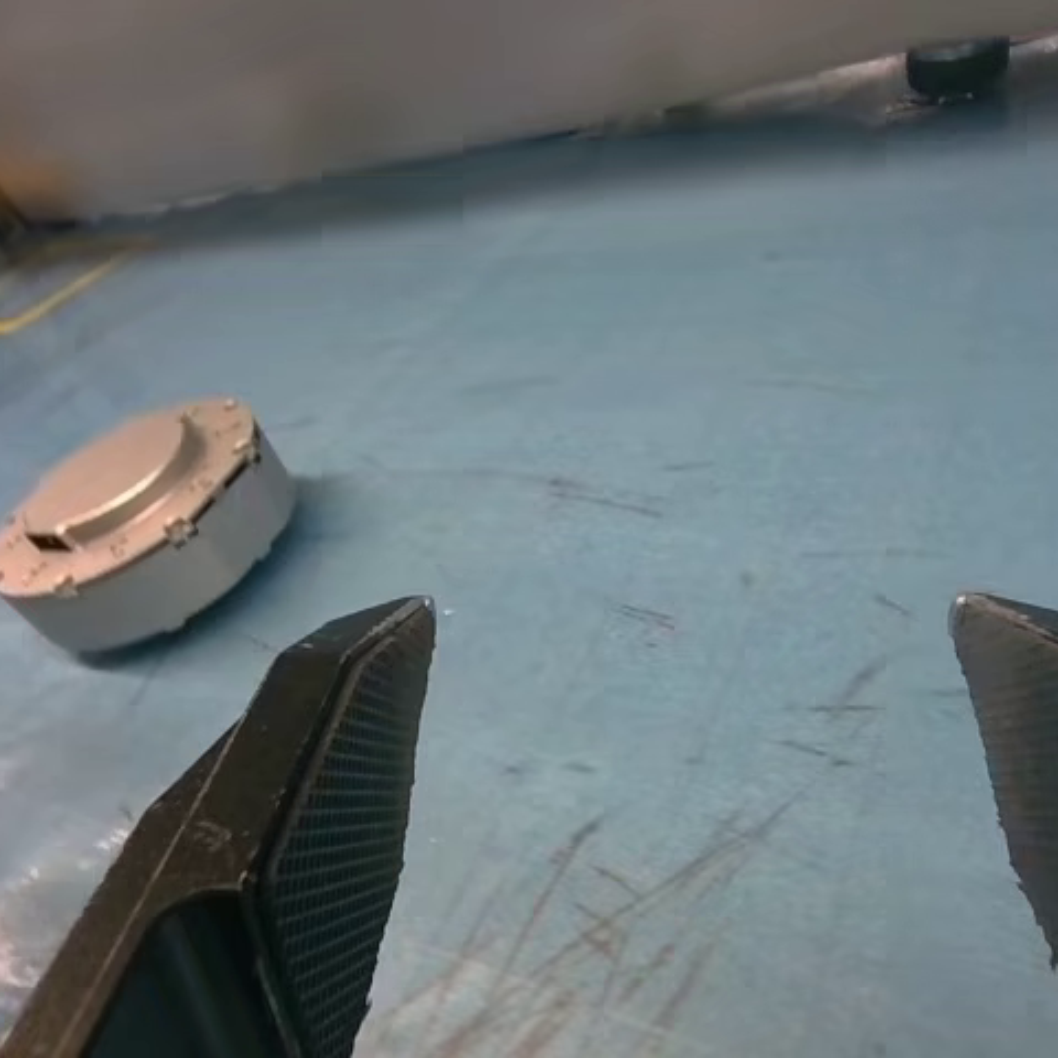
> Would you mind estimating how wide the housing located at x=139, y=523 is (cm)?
About 9.3 centimeters.
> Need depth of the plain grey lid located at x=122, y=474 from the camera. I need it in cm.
About 28.2 centimeters.
